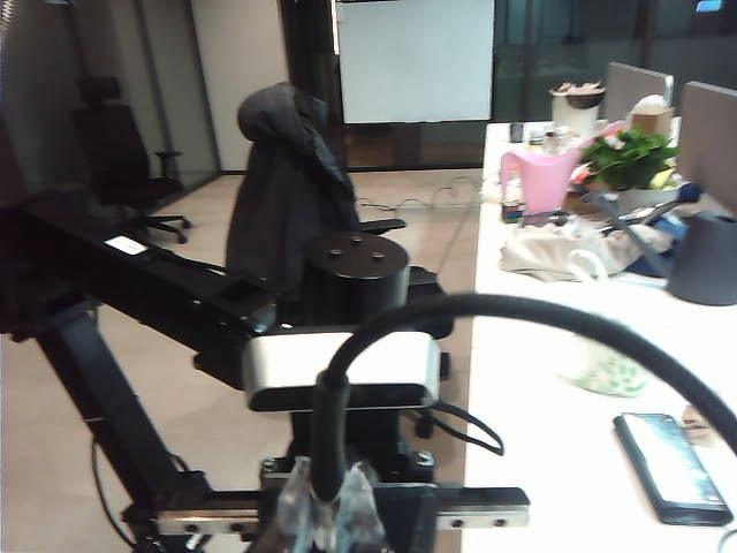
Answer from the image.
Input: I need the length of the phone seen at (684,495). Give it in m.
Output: Roughly 0.167m.
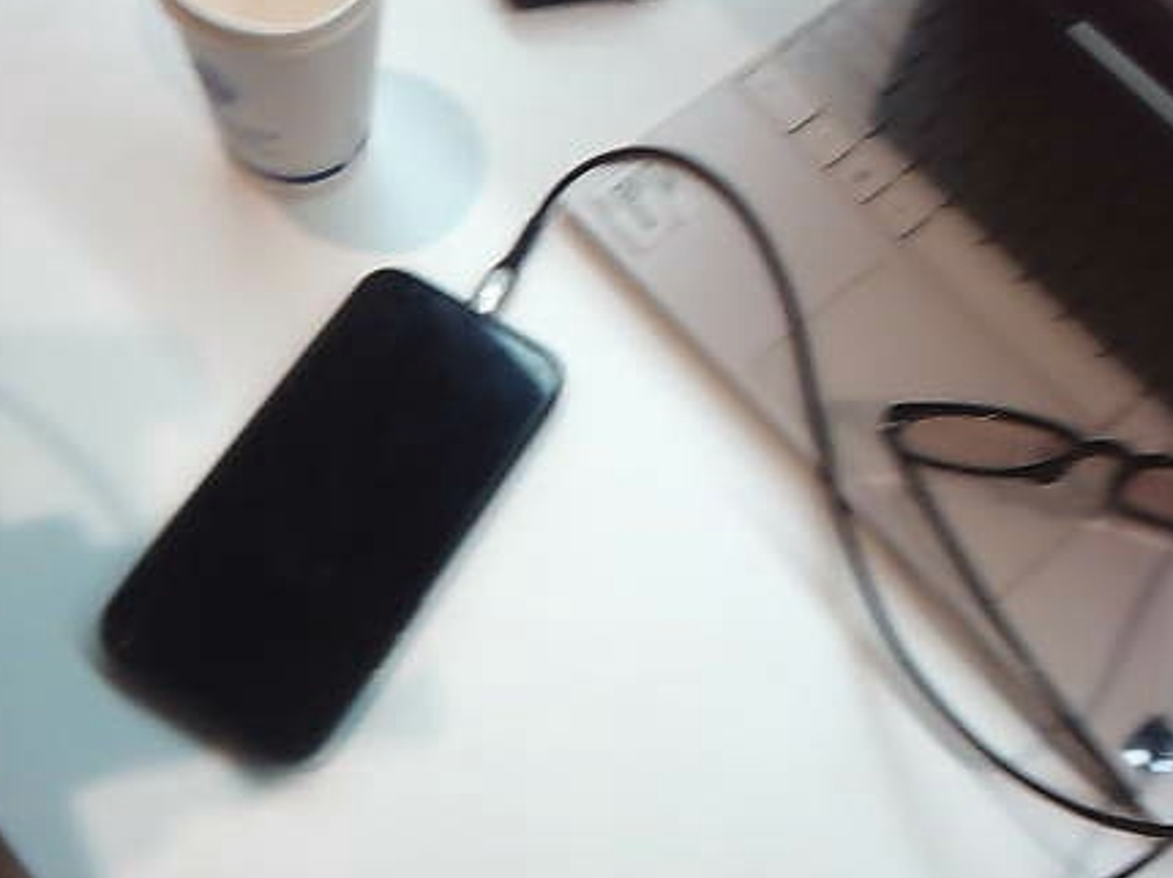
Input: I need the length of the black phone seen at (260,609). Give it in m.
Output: Roughly 0.166m.
